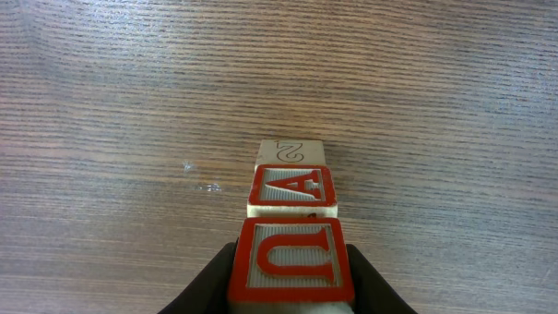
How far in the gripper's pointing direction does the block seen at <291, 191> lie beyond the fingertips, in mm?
Around 17 mm forward.

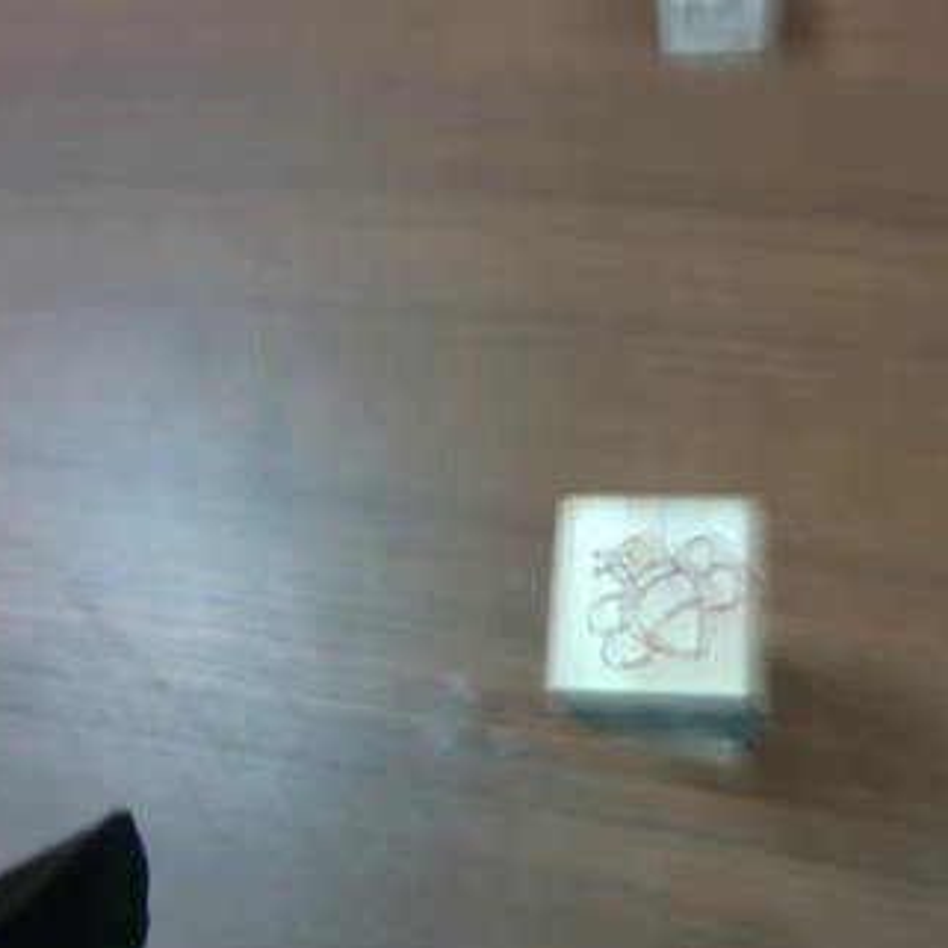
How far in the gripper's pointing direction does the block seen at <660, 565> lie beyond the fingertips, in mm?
Around 58 mm forward.

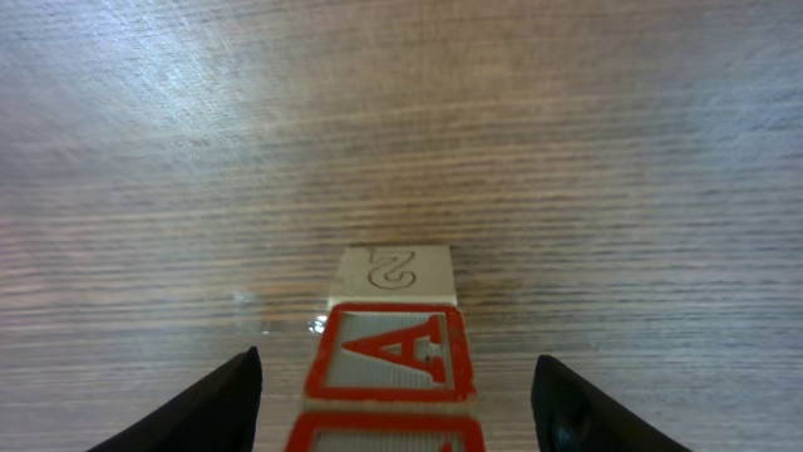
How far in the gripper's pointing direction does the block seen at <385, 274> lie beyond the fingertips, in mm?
Around 20 mm forward.

